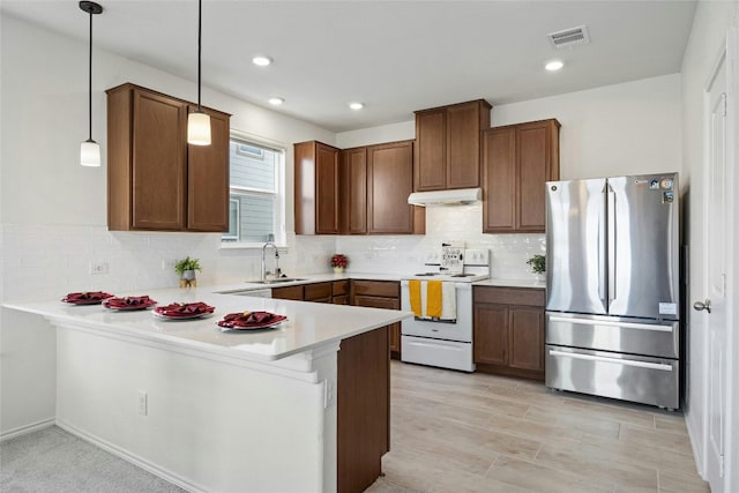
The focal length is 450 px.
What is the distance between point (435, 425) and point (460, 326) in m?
1.43

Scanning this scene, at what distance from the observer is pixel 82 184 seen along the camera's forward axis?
10.8 feet

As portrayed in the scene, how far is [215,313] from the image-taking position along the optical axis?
239 centimetres

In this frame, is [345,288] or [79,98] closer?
[79,98]

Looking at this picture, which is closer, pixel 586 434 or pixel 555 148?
pixel 586 434

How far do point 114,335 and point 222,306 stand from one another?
0.64 meters

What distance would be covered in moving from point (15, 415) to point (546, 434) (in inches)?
139

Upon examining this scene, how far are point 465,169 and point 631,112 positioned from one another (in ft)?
5.19

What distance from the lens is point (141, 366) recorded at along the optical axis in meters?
2.50

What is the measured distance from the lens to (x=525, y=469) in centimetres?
250

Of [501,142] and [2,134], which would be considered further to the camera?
[501,142]

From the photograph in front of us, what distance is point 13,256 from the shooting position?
2904 millimetres

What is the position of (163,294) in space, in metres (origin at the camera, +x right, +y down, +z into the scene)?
(-1.54, 0.36, 3.33)

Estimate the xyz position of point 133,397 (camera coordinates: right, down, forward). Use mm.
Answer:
(-1351, 865, 2547)

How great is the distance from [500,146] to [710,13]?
2171mm

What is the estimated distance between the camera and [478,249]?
4.97 metres

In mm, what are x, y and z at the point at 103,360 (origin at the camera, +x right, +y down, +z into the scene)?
(-1622, 697, 2713)

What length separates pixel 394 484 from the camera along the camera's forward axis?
7.64 ft

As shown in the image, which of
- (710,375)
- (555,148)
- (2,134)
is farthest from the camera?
(555,148)

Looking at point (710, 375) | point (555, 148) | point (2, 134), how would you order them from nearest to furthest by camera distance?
point (710, 375) < point (2, 134) < point (555, 148)

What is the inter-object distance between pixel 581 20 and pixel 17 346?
14.3 feet

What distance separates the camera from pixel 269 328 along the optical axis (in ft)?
6.32

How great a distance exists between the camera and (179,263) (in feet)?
12.8
